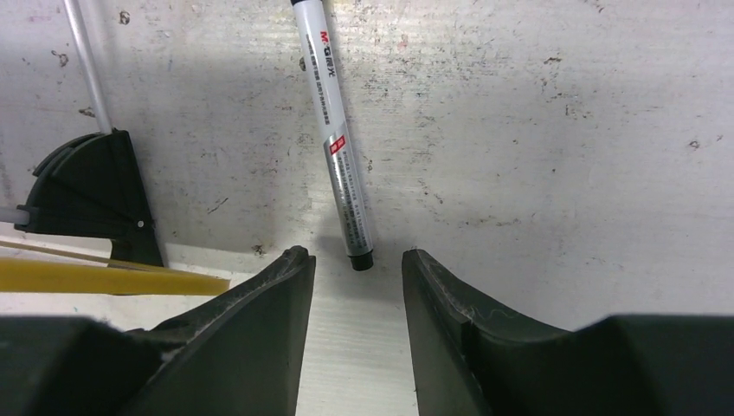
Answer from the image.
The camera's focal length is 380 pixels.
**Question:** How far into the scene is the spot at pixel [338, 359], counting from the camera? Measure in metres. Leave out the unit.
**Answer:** 0.177

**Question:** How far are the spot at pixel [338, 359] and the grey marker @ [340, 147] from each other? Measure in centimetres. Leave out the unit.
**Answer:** 10.1

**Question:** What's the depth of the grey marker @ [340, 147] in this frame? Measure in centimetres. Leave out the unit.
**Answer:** 13.9

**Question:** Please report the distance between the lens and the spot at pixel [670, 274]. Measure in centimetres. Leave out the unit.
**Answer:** 13.7

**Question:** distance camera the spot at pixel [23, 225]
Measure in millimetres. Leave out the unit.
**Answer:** 132

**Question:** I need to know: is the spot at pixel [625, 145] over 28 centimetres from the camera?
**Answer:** Nope.

